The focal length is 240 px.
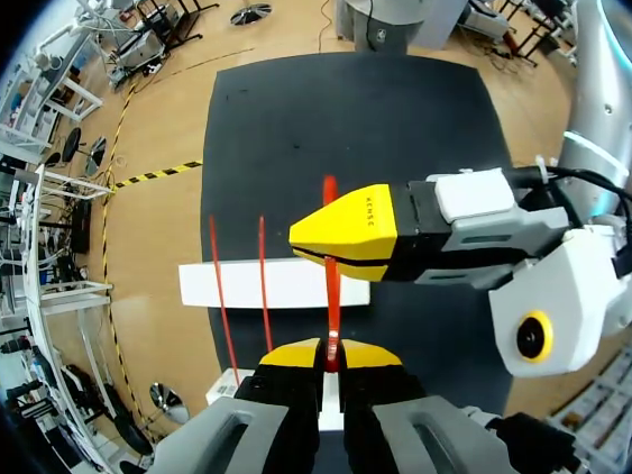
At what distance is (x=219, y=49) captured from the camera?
1.307 metres

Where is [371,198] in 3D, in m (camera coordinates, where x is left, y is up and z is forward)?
(-0.022, 0.016, 0.094)

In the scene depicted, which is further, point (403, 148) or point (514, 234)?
point (403, 148)

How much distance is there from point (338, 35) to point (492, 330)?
6.190 ft

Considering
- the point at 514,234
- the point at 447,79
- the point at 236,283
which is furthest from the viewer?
the point at 447,79

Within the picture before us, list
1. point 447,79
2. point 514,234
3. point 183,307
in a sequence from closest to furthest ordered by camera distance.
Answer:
point 514,234 → point 447,79 → point 183,307

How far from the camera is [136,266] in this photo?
4.161 ft

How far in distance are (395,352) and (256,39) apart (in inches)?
79.17

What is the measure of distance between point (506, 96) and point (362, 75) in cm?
175.9

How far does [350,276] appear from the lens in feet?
0.390

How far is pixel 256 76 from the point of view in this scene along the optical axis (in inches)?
17.39

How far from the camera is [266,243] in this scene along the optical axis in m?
0.420

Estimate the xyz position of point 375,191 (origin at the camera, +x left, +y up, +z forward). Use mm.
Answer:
(-24, 19, 95)

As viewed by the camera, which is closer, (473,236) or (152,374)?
(473,236)

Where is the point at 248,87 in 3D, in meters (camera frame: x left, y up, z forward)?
(0.157, 0.333, 0.441)

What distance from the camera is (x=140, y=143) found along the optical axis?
51.81 inches

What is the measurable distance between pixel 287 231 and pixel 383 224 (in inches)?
13.39

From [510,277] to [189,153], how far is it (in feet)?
5.171

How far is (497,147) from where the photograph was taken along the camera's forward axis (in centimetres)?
39.6

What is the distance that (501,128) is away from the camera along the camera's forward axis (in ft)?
1.301

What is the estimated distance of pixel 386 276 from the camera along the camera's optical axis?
0.118 metres

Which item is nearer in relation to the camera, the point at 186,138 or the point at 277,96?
the point at 277,96

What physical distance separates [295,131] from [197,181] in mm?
1066
